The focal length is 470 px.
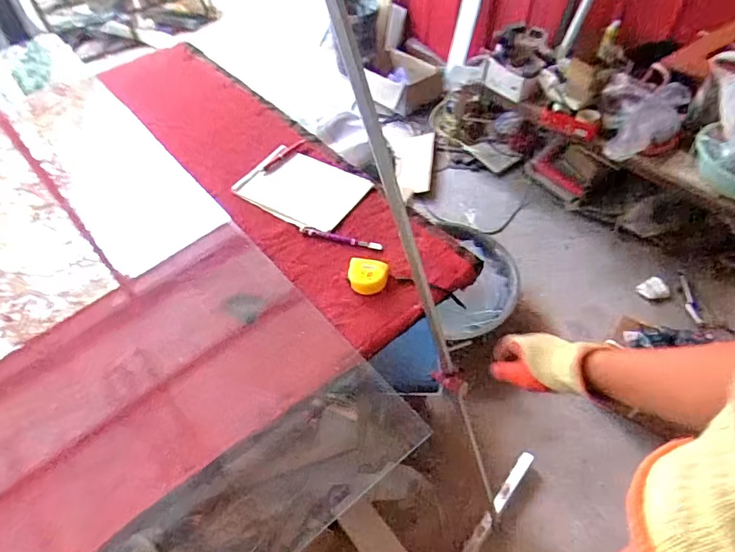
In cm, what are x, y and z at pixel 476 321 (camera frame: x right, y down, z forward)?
(40.2, 16.7, 172.8)

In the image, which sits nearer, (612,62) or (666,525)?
(666,525)

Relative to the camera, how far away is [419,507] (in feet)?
4.726

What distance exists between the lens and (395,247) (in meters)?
0.920

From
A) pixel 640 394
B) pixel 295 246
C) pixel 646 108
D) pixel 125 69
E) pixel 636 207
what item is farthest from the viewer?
pixel 636 207

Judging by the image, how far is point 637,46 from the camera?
7.281 feet

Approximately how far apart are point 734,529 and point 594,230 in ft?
7.982

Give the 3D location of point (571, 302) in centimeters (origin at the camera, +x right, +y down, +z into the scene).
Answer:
(88.3, 11.3, 203.0)

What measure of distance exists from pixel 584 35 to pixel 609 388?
2449 mm

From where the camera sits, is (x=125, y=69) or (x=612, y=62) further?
(x=612, y=62)

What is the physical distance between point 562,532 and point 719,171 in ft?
4.551

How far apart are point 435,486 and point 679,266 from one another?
1507 mm

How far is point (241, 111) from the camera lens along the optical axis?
136.5 centimetres

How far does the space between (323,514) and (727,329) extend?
5.660 feet

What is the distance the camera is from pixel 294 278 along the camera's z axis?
906 mm

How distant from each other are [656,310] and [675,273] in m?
0.209

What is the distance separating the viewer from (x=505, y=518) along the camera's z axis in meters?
1.367

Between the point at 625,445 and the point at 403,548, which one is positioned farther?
the point at 625,445

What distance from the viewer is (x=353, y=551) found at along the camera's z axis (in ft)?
4.397

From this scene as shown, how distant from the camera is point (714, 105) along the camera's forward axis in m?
1.877

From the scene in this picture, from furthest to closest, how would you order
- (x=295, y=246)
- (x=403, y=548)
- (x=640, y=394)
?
(x=403, y=548) → (x=295, y=246) → (x=640, y=394)

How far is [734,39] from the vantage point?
2.137m

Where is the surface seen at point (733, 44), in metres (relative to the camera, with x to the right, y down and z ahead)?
(1.667, -1.056, 2.133)
